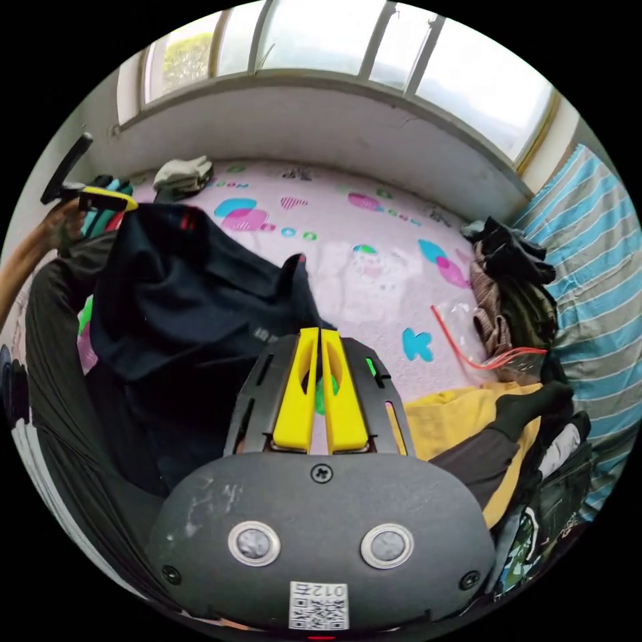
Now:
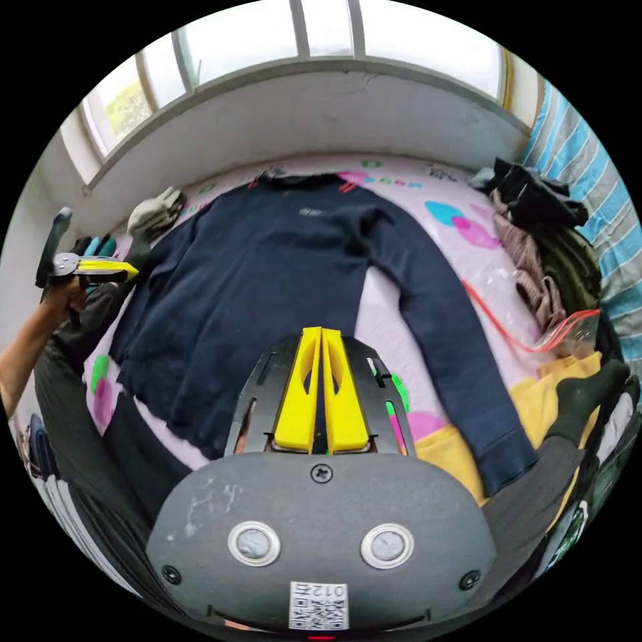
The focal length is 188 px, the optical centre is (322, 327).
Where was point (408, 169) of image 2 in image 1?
[412, 205]
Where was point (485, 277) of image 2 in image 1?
[450, 307]
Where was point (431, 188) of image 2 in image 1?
[427, 228]
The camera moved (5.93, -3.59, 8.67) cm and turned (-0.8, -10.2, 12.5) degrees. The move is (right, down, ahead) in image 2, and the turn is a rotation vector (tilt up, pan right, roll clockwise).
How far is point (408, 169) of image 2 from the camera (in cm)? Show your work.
Match in image 1: (412, 205)
Lens distortion: too large to triangulate
Depth by eye ≈ 60.8 cm
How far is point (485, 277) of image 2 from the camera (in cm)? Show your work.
Match in image 1: (450, 307)
Lens distortion: too large to triangulate
Depth by eye ≈ 35.1 cm
